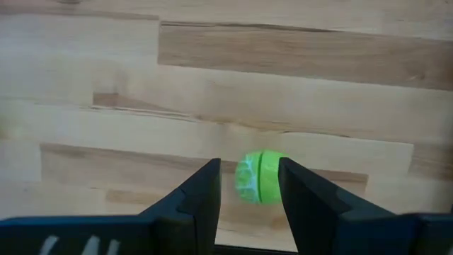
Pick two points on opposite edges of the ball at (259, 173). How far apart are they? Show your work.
Actual size ≈ 4.6 cm
Edge pixels: (255, 202), (263, 150)
Size in the image = sqrt((263 - 255)^2 + (202 - 150)^2) = 53 px
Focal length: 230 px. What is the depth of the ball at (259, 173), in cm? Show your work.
Distance = focal length * actual size / size in the image = 230 * 4.6 / 53 = 20.0 cm
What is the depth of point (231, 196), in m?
0.24
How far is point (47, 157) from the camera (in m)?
0.24
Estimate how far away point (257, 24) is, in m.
0.21
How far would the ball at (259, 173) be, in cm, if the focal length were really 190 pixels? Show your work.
Distance = focal length * actual size / size in the image = 190 * 4.6 / 53 = 16.5 cm
